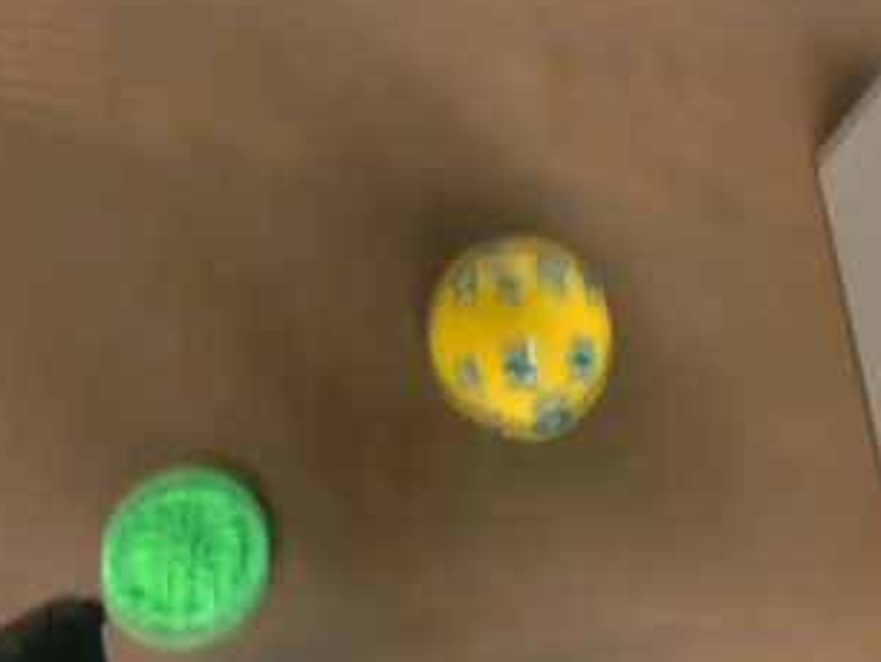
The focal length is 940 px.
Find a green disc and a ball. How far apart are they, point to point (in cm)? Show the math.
Green disc: at (186, 530), depth ≈ 30.2 cm
Ball: at (521, 328), depth ≈ 31.0 cm
Gap in the image plane ≈ 12.6 cm
Depth gap = 31.0 - 30.2 = 0.8 cm
Distance = sqrt(gap in the image plane^2 + depth gap^2) = sqrt(12.6^2 + 0.8^2) = 12.6 cm
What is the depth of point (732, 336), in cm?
39.3
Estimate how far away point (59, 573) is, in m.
0.314
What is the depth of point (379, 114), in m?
0.404
